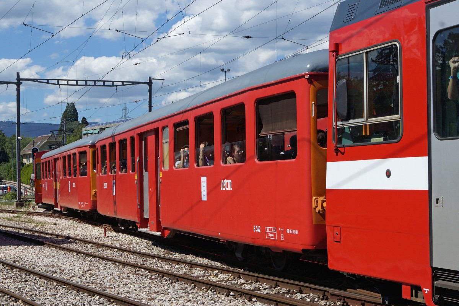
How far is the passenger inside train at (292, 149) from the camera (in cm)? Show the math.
Edges: (293, 135), (293, 159)
Actual span ≈ 31.1 cm
Span in pixels = 159 - 135 = 24 px
Focal length ≈ 540 px
Distance = focal length * actual span / span in pixels = 540 * 31.1 / 24 = 699.8 cm
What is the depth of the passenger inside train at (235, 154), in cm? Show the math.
Edges: (235, 142), (235, 163)
Actual span ≈ 31.8 cm
Span in pixels = 163 - 142 = 21 px
Distance = focal length * actual span / span in pixels = 540 * 31.8 / 21 = 817.7 cm
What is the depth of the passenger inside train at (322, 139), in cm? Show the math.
Edges: (321, 129), (321, 147)
Actual span ≈ 22.0 cm
Span in pixels = 147 - 129 = 18 px
Distance = focal length * actual span / span in pixels = 540 * 22.0 / 18 = 660.0 cm
